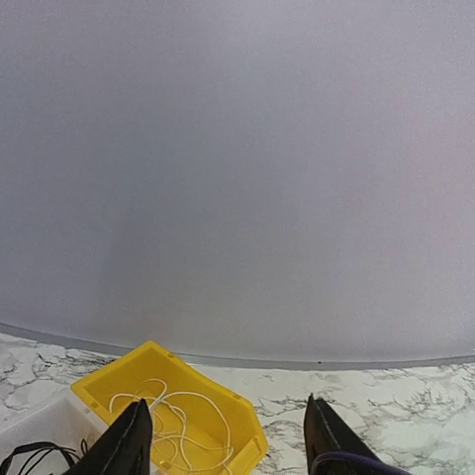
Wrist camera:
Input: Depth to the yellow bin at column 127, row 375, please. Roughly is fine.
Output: Approx. 336 millimetres
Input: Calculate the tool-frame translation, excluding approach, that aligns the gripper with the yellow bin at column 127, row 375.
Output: Left by 109 millimetres, down by 184 millimetres
